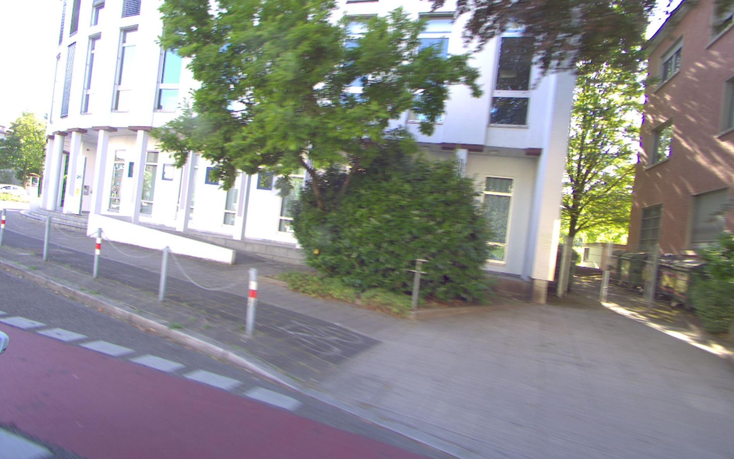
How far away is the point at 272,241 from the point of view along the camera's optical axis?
47.1ft

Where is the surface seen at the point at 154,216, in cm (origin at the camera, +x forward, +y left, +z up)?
(1601, 885, 52)

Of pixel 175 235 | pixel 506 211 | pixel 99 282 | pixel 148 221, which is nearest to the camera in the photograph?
pixel 99 282

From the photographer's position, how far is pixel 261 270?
1040 centimetres

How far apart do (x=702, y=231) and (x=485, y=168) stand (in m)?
7.42

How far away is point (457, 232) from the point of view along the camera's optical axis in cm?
705

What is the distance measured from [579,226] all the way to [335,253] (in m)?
17.6

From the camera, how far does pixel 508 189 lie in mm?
12417

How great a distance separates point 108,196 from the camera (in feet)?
58.0

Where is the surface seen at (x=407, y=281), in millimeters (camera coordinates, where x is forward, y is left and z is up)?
(7350, -787, -972)

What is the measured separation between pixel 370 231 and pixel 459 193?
71.5 inches

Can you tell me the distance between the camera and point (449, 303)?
812cm

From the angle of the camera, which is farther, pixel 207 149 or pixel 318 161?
pixel 207 149

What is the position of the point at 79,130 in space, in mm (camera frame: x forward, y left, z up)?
(16522, 12312, 4094)

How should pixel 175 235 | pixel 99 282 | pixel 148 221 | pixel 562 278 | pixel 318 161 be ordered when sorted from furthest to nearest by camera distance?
pixel 148 221 → pixel 175 235 → pixel 562 278 → pixel 99 282 → pixel 318 161

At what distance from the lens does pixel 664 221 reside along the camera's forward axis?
14.8 m

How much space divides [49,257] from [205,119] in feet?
15.7

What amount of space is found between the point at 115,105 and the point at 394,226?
14304mm

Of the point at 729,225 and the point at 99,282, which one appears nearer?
the point at 99,282

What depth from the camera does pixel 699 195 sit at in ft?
42.5

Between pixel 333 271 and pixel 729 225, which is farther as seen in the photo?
pixel 729 225

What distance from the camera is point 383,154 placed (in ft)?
27.8

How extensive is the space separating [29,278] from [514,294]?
1095 cm
